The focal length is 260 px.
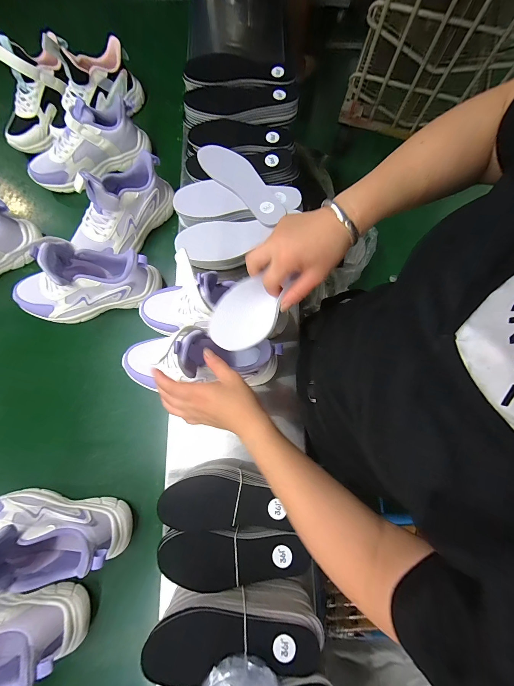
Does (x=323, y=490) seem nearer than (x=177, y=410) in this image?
Yes

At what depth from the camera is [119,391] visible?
0.492 meters

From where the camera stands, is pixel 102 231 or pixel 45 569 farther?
pixel 102 231

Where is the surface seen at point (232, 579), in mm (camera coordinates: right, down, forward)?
(-35, 327, 364)

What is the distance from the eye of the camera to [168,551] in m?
0.364

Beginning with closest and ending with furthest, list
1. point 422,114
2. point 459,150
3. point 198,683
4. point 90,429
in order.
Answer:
point 459,150 < point 198,683 < point 90,429 < point 422,114

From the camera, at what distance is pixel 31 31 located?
0.820m

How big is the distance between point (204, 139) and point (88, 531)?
2.568ft

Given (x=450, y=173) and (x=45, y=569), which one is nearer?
(x=450, y=173)

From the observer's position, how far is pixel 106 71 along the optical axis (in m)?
0.551

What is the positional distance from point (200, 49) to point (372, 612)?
130.6 cm

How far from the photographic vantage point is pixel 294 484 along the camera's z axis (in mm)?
267

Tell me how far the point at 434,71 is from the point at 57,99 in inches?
57.02

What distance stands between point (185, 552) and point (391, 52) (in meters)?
1.810

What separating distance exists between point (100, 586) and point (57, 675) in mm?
105

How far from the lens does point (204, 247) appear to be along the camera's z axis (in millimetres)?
492

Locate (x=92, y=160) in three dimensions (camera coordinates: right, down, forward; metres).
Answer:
(-0.343, -0.380, 0.548)

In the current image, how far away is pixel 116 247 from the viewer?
51.5 centimetres

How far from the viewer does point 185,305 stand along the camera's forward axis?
1.397 ft

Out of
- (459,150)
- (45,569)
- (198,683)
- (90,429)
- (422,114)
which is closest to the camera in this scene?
(459,150)

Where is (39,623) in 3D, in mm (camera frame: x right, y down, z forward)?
(-295, 380, 357)

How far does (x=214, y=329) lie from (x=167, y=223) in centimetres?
37.0

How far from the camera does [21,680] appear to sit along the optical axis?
1.047 ft
